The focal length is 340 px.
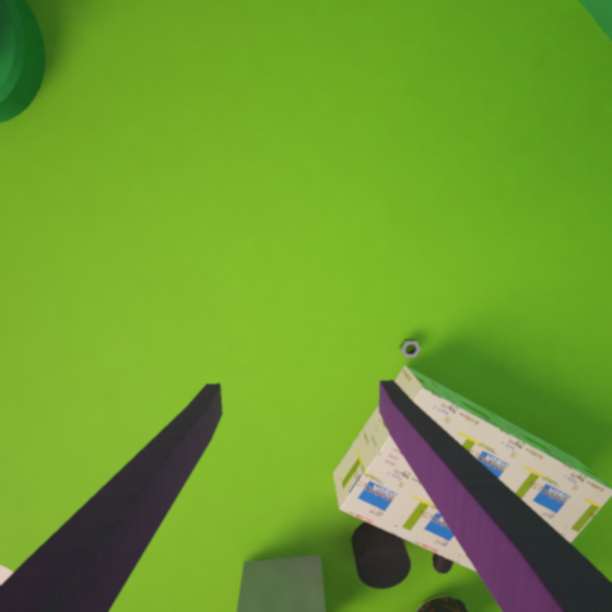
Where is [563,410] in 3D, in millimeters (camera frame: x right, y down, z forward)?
(213, 87, 283)

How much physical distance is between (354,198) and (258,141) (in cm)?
7.5

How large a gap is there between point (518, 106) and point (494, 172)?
4.3 centimetres

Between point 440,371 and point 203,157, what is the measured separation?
235mm

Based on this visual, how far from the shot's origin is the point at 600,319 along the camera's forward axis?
267 mm

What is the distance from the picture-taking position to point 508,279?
25.6 cm

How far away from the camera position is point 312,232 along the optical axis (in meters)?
0.242

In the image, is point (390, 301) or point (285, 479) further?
point (285, 479)

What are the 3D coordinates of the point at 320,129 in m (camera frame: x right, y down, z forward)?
(0.010, -0.118, 0.228)

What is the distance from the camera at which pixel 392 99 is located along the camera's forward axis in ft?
0.740

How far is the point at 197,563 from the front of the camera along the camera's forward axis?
11.89 inches

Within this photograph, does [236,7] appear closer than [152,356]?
Yes

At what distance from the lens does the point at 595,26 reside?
8.70 inches

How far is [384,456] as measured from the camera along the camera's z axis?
24.1 centimetres

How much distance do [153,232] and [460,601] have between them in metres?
0.418

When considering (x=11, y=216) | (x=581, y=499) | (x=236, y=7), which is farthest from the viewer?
(x=581, y=499)

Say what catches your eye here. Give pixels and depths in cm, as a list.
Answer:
- nut (405, 344): 25.7 cm
- box (498, 445): 24.3 cm
- cap (379, 556): 27.6 cm

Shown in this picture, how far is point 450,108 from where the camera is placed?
228 millimetres
